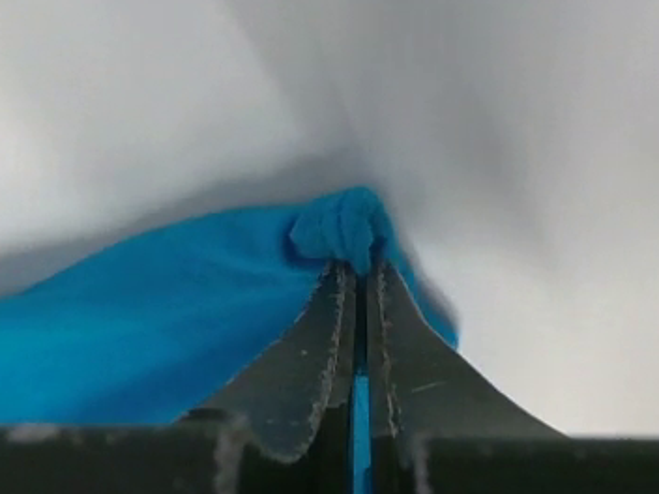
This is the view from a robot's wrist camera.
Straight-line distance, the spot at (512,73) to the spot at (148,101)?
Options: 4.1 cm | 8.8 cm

8.8 cm

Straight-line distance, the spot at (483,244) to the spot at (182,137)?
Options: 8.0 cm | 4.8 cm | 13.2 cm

8.0 cm

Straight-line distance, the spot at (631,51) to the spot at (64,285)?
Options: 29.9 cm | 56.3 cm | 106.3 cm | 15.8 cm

15.8 cm

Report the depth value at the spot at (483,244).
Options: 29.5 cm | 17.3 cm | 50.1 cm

17.3 cm

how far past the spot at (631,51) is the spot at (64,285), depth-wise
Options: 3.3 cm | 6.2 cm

6.2 cm

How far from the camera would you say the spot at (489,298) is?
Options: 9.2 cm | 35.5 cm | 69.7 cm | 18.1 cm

18.1 cm

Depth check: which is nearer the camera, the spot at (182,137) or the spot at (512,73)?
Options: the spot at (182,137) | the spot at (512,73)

the spot at (512,73)

